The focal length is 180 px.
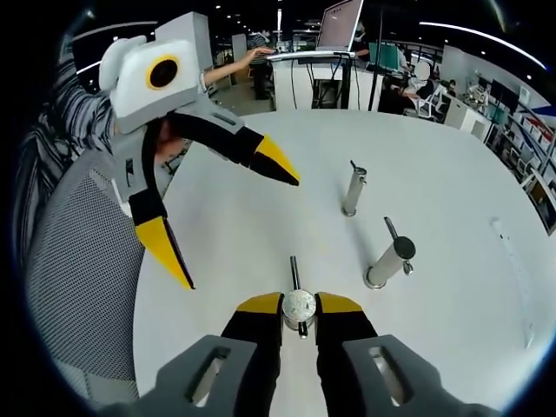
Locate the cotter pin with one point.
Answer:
(294, 271)

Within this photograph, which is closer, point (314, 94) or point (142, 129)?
point (142, 129)

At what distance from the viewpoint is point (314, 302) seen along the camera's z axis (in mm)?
96

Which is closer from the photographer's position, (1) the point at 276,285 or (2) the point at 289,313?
(2) the point at 289,313

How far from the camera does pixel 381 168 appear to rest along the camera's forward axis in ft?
0.89

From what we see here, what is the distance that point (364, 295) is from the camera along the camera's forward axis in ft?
0.49

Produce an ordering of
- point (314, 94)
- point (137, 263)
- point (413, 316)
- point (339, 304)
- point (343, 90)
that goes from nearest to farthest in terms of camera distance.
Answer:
1. point (339, 304)
2. point (413, 316)
3. point (137, 263)
4. point (343, 90)
5. point (314, 94)

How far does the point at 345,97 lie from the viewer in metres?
0.65

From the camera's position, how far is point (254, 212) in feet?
0.72

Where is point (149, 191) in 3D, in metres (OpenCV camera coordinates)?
(-0.090, -0.014, 0.094)

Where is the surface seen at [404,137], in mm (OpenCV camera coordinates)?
(278, -181, 354)

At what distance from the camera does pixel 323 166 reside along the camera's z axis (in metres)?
0.27

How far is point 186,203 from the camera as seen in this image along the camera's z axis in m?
0.23

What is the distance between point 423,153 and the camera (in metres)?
0.31

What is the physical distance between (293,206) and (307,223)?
3.1 cm

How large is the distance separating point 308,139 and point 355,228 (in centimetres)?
21.1

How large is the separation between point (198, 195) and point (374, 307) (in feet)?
0.86

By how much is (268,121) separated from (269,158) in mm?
313
